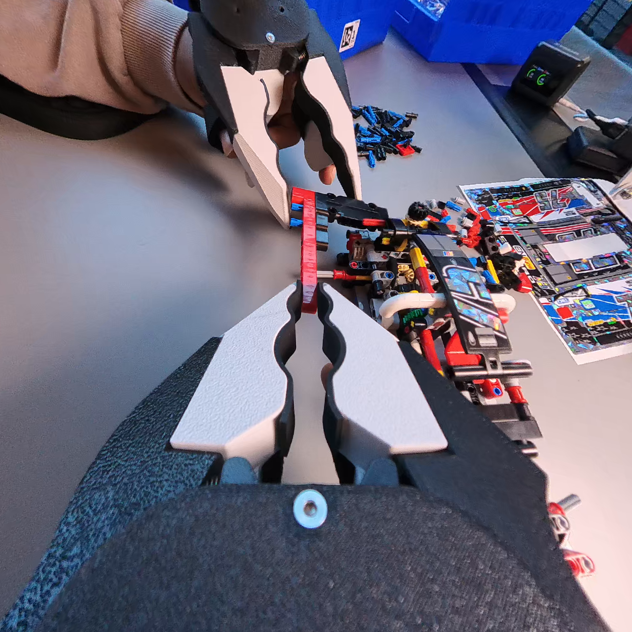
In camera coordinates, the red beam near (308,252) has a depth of 16 cm.
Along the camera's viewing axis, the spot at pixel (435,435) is 7 cm out.
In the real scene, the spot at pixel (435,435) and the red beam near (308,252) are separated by 11 cm, point to point.
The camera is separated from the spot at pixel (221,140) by 20 cm.
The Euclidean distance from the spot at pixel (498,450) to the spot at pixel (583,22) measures 582 cm.
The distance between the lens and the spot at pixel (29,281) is 18 cm.
